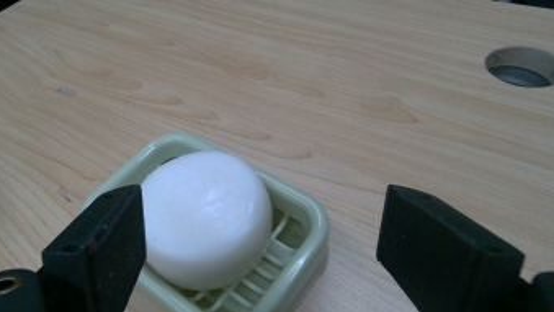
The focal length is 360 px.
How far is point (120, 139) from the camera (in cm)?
27.2
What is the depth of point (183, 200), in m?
0.163
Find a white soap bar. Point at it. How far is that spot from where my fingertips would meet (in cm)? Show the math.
Where the fingertips would meet: pixel (261, 216), depth ≈ 11.2 cm
White soap bar: pixel (206, 200), depth ≈ 16.1 cm
Ahead = object depth - fingertip depth = 16.1 - 11.2 = 4.9 cm
Right of the fingertips ≈ -2.1 cm
Down from the fingertips ≈ -0.5 cm
Total distance = √(ahead² + right² + down²) = √(4.9² + (-2.1)² + (-0.5)²) = 5.4 cm
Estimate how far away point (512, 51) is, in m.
0.273
